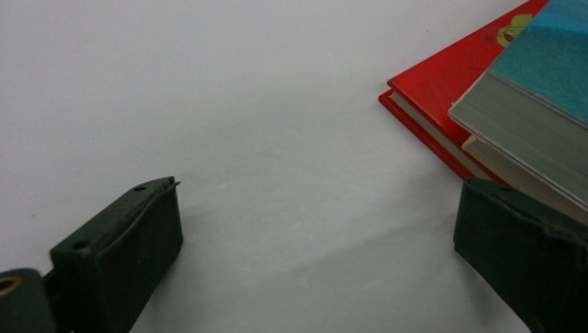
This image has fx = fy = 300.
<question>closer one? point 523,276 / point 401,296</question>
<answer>point 523,276</answer>
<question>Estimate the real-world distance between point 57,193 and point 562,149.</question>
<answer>152 millimetres</answer>
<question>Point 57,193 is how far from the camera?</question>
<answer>103 millimetres</answer>
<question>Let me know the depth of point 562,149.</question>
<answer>74 millimetres</answer>
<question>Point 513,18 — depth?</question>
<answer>143 millimetres</answer>
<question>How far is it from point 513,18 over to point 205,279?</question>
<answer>176 millimetres</answer>
